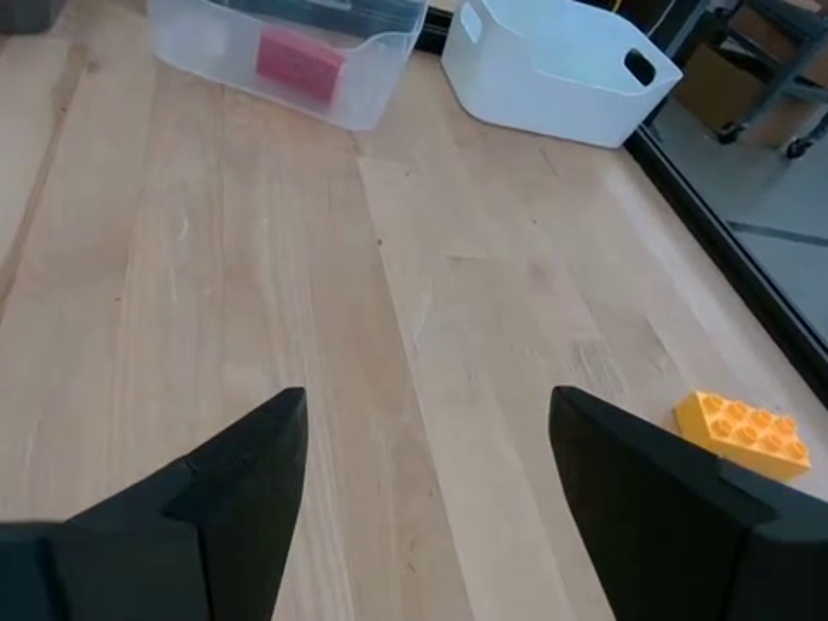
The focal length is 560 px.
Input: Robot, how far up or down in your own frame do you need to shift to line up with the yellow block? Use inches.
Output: 4.0in down in the wrist view.
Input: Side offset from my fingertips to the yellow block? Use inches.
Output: Best guess: 7.1in to the right.
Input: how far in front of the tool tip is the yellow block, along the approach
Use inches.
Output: 6.0in in the pointing direction.
